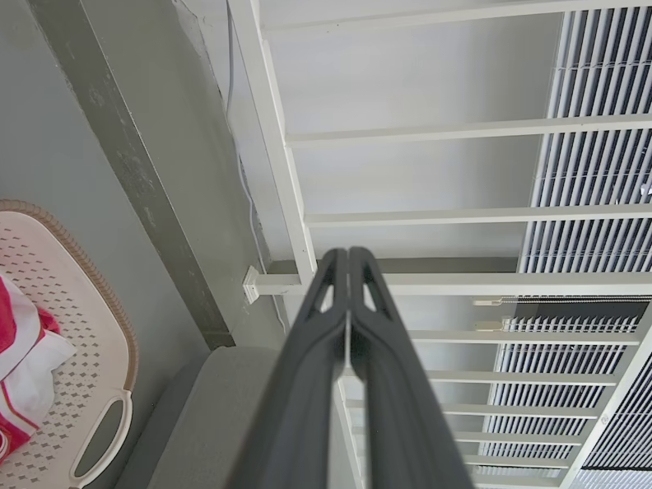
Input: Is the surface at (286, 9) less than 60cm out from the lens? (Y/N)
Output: N
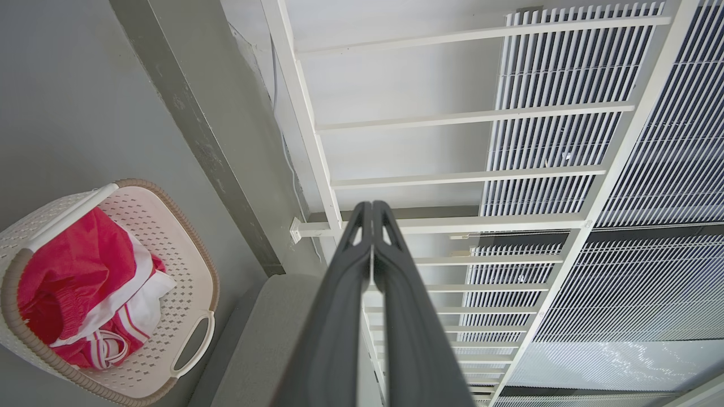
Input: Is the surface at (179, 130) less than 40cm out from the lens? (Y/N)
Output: N
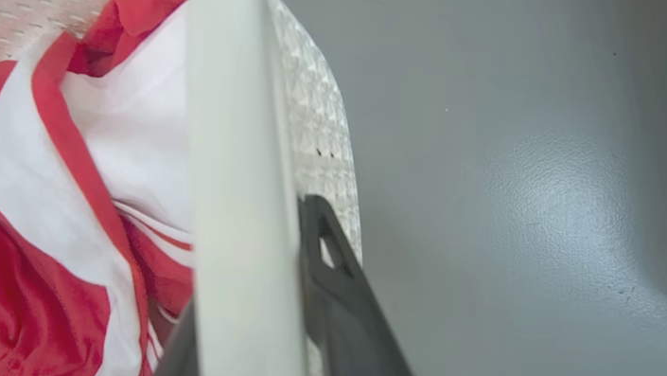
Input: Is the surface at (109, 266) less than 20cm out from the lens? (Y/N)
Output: Y
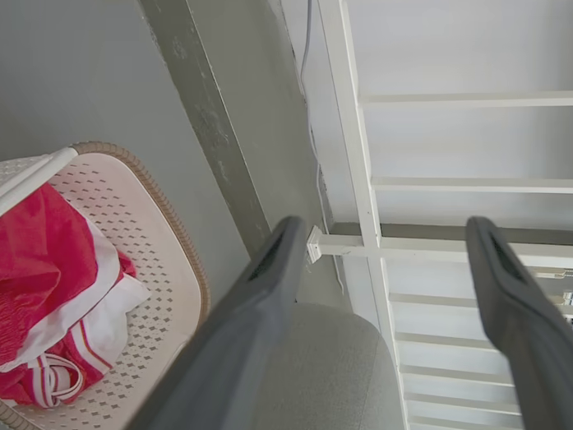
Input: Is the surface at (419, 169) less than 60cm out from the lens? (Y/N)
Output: N
